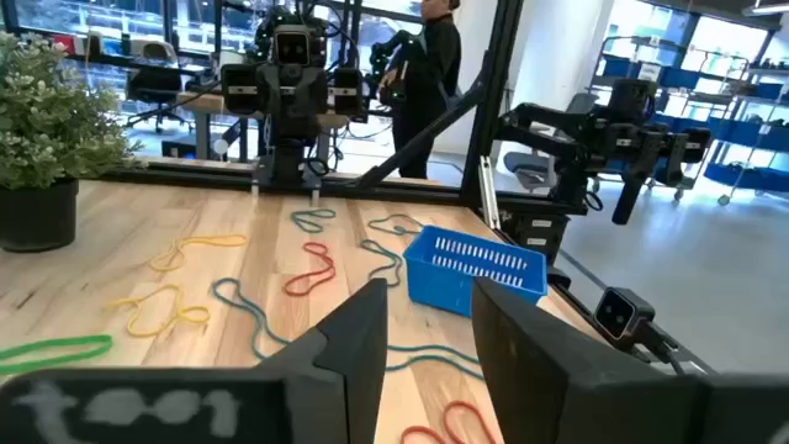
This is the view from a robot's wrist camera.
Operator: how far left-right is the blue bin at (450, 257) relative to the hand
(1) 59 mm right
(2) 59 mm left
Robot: 1
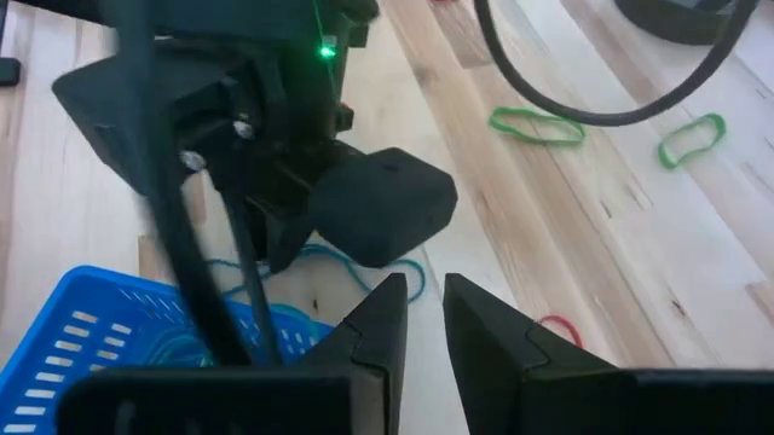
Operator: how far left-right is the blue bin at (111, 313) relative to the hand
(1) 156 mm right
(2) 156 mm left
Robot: 2
